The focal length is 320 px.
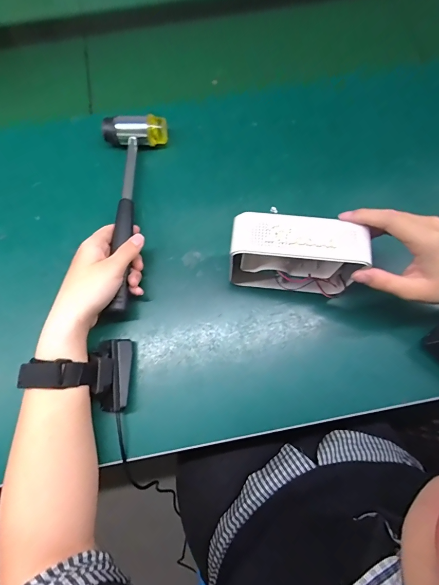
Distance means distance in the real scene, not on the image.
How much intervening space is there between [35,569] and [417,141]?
58.9cm

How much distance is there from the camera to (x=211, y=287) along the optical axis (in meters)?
0.372

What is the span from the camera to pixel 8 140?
1.415 ft

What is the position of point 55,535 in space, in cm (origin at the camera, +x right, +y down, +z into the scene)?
(-13.1, 19.4, 25.5)

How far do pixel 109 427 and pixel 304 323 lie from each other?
236mm

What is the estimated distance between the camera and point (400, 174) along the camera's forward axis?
47.0cm

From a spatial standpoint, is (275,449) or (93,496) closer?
(93,496)

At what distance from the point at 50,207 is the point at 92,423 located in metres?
0.265

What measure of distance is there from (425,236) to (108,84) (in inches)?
22.72

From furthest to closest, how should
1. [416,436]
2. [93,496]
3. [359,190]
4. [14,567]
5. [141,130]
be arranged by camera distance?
[416,436] > [359,190] > [141,130] > [93,496] > [14,567]

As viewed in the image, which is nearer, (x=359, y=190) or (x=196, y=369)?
(x=196, y=369)

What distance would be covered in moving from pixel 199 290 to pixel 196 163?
183 mm

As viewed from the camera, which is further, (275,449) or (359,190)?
(359,190)

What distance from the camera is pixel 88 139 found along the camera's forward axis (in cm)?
42.3

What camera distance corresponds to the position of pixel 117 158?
412 mm

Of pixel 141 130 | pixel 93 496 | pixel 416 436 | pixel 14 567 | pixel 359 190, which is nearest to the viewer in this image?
pixel 14 567

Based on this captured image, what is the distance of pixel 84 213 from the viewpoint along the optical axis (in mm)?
398

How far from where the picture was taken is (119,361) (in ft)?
1.057

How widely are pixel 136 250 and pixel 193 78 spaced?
0.336 metres

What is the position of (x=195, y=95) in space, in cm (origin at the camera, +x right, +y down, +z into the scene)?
(-3.8, -30.4, 49.4)

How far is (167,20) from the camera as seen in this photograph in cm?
64.4

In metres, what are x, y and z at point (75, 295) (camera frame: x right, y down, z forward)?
(-0.136, 0.003, 0.302)

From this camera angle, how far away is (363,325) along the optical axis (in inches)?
14.54
